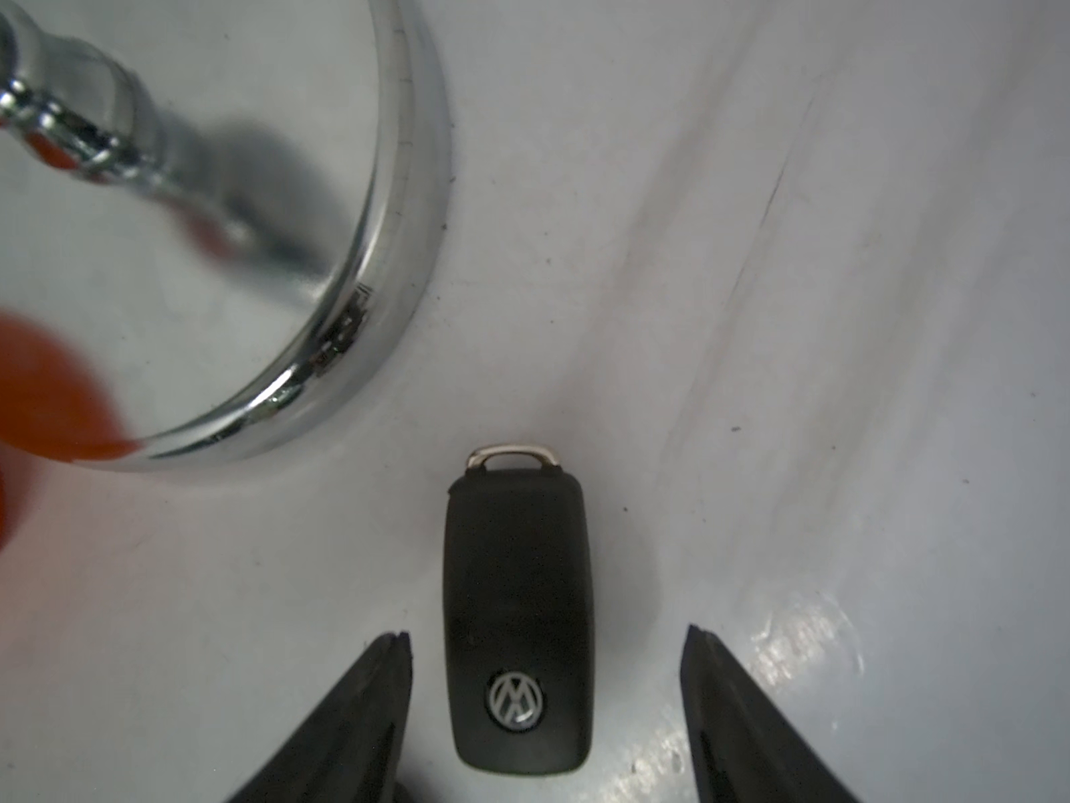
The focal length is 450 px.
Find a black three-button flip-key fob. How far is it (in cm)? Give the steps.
Position in the image: (516, 550)
Edge pixels: (444, 613), (592, 606)
Apparent size = √((592 − 444)² + (613 − 606)²) = 148 px
True size ≈ 3.2 cm
Distance = focal length × true size / apparent size = 450 × 3.2 / 148 = 9.7 cm
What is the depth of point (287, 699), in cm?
12.1
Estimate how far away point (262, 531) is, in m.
0.12
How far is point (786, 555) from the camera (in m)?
0.11
